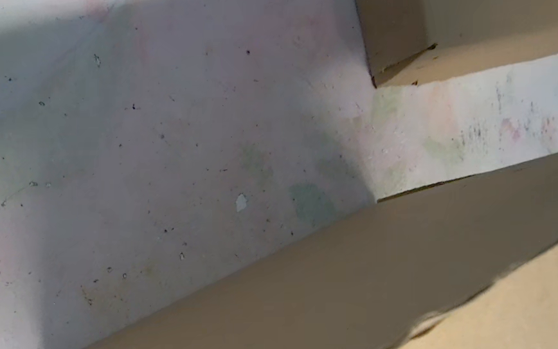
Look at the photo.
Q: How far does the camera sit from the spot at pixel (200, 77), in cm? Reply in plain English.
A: The estimated depth of the spot at pixel (200, 77) from the camera is 32.6 cm.
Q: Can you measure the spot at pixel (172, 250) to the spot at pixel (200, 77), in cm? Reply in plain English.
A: The direct distance between the spot at pixel (172, 250) and the spot at pixel (200, 77) works out to 12.0 cm.
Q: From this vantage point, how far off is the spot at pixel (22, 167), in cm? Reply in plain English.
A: The distance between the camera and the spot at pixel (22, 167) comes out to 23.9 cm.
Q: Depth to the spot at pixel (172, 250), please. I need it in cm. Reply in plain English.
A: In camera coordinates, the spot at pixel (172, 250) has a depth of 28.9 cm.
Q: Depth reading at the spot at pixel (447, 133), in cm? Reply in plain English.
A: The spot at pixel (447, 133) lies at roughly 46.9 cm from the camera.
